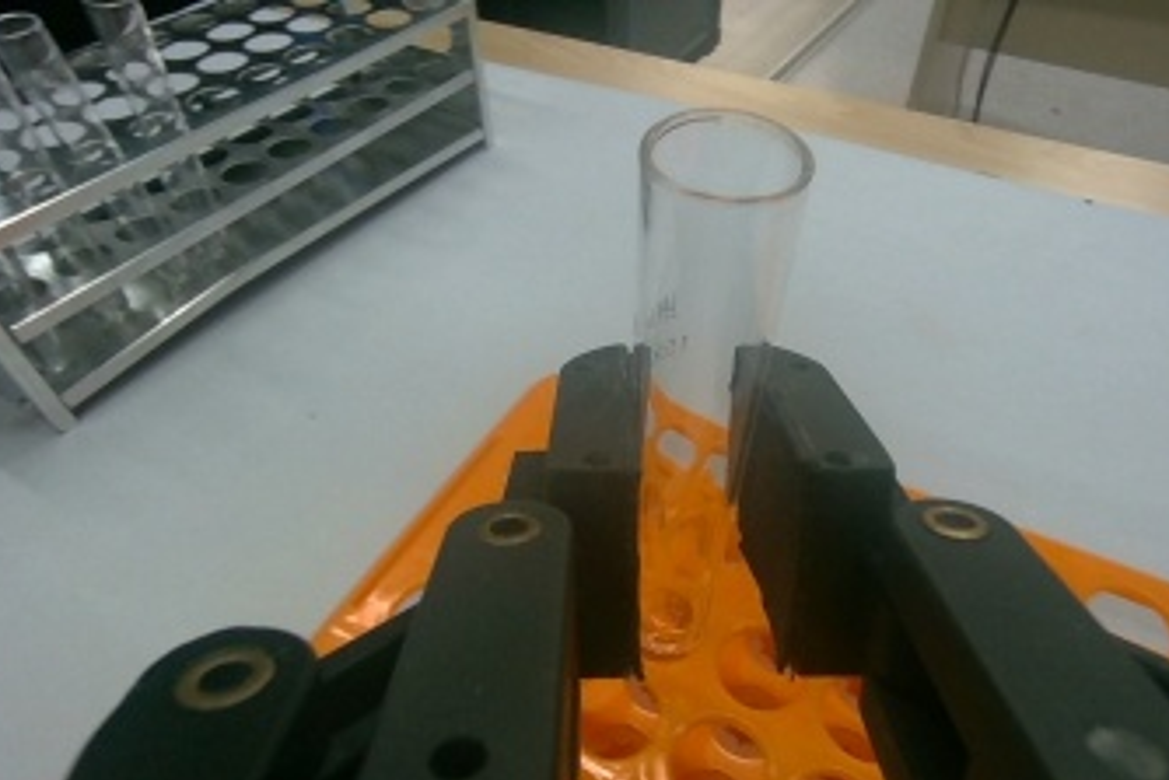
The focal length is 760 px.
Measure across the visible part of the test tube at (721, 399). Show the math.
Actual span ~ 5.2 cm
Edge pixels: (718, 562), (727, 115)
Apparent span = sqrt((727 - 718)**2 + (562 - 115)**2) = 447 px
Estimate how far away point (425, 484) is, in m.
0.251
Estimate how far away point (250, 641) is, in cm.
6.1
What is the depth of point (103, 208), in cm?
25.6
